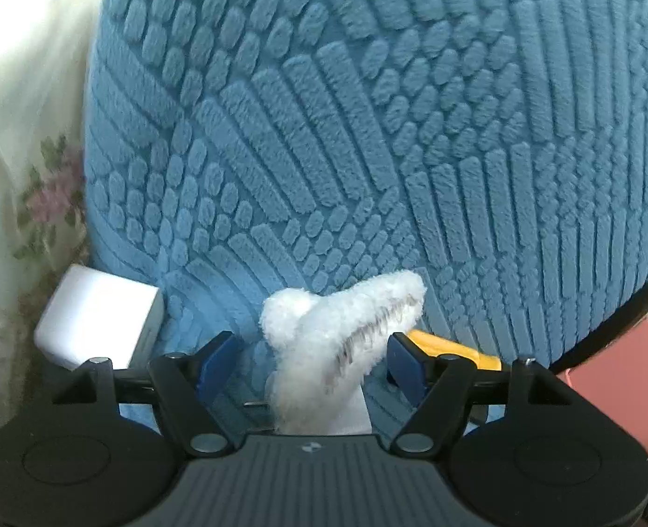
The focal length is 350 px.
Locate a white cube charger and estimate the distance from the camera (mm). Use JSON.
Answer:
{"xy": [98, 321], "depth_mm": 125}

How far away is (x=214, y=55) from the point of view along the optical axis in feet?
0.32

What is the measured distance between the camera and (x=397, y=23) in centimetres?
9.5

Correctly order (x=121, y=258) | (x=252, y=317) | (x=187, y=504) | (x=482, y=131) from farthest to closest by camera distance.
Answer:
(x=252, y=317) → (x=121, y=258) → (x=482, y=131) → (x=187, y=504)

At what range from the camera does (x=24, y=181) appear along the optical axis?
87 millimetres

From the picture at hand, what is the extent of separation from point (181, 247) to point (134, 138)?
0.188ft

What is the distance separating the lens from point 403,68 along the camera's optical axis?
0.11 metres

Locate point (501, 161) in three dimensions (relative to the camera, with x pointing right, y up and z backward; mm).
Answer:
(77, 44, -133)

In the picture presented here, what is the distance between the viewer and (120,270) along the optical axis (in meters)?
0.15

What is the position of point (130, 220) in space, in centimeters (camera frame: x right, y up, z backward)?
(-8.6, 1.9, -13.8)

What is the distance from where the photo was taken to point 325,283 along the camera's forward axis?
0.18 metres

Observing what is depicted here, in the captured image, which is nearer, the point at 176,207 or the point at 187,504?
the point at 187,504

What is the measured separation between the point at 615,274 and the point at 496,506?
0.22 m

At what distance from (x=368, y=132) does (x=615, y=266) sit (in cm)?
18.9

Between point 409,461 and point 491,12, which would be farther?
point 491,12

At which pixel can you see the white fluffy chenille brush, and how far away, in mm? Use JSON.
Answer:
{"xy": [337, 332], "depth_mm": 138}

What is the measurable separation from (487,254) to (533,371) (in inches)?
3.76

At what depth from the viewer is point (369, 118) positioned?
0.12 metres

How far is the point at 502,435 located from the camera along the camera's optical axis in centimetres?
5.9
